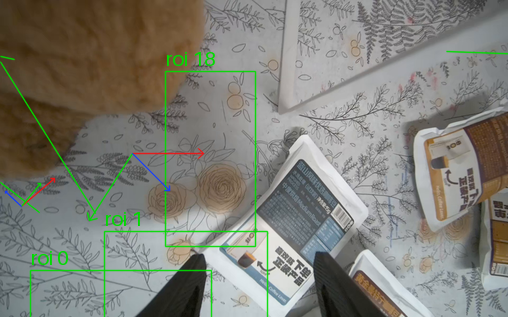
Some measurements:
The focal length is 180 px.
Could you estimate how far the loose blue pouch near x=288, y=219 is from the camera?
The loose blue pouch near x=288, y=219 sits about 148 mm away.
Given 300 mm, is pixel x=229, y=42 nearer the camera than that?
yes
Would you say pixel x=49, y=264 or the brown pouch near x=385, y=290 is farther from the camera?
That would be the brown pouch near x=385, y=290.
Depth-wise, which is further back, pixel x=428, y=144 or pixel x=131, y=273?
Pixel x=428, y=144, by depth.
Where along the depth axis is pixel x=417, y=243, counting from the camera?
Somewhere near 192 mm.
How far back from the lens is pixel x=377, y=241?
Roughly 181 mm.
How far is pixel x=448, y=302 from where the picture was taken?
208 mm.
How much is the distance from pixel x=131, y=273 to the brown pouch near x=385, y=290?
roughly 204 mm
